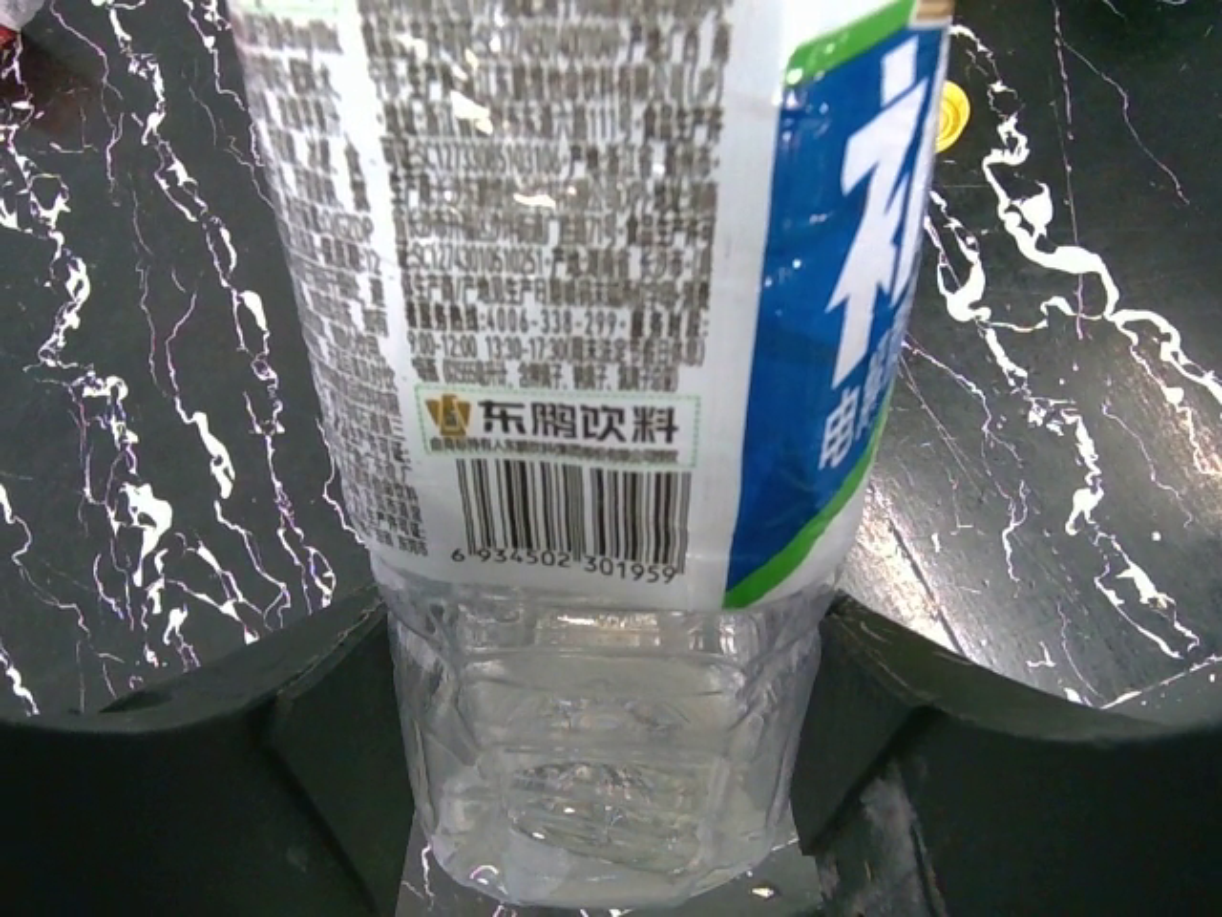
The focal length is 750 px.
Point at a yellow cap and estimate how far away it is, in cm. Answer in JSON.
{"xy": [957, 109], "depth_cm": 33.6}
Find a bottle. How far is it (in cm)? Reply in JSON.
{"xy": [604, 237], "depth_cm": 6.2}
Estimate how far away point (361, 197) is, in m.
0.061
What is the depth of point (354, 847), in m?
0.094
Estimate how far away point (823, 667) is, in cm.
10.4
